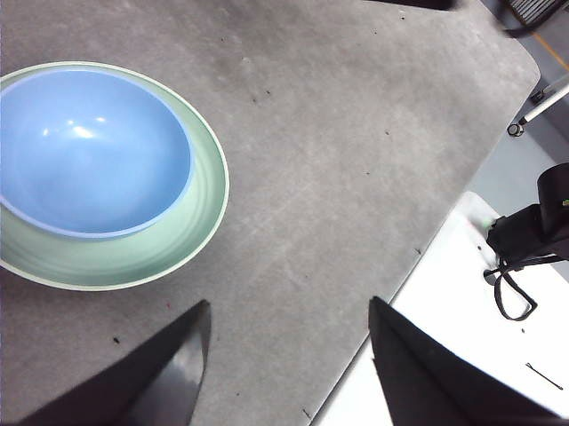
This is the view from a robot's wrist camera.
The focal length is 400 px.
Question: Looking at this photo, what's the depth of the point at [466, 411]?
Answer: approx. 6.8 centimetres

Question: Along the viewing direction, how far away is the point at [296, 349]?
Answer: approx. 34.8 centimetres

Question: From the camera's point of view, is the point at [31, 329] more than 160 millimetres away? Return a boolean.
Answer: true

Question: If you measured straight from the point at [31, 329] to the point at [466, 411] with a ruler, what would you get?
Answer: approx. 29.1 centimetres

